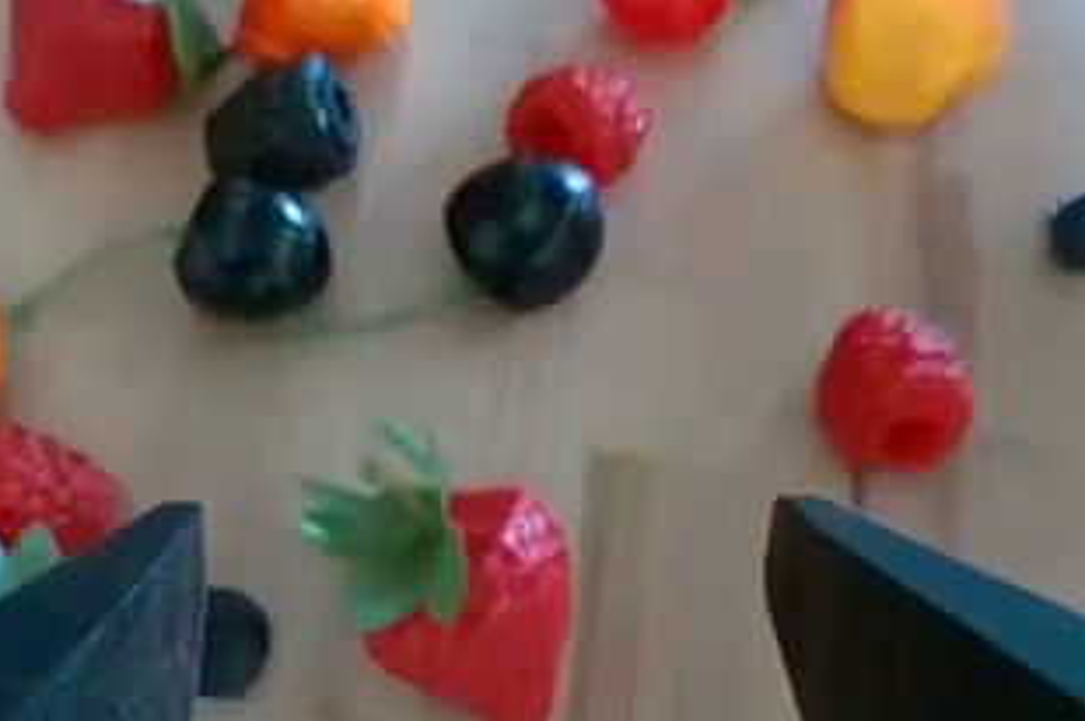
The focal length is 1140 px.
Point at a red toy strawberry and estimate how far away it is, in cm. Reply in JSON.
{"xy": [449, 551], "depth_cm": 14.7}
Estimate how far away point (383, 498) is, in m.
0.156
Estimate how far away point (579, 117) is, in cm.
18.9
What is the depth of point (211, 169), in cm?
20.1
